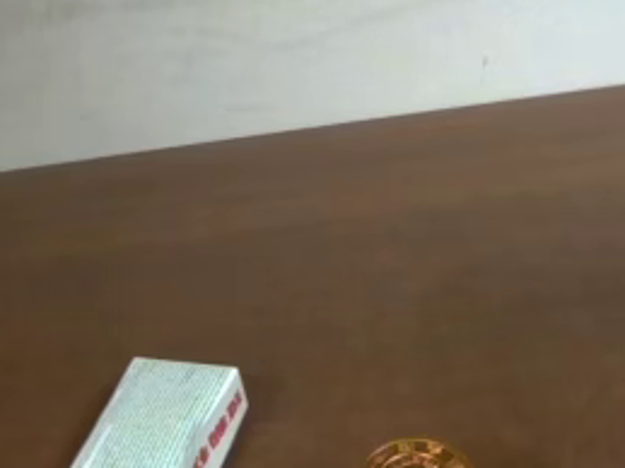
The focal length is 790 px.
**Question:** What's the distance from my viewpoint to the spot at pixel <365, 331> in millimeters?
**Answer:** 393 millimeters

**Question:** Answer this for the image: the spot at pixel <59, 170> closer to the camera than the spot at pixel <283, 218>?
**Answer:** No

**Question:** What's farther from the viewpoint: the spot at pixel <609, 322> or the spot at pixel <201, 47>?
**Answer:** The spot at pixel <201, 47>

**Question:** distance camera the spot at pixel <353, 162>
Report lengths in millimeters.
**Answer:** 561 millimeters

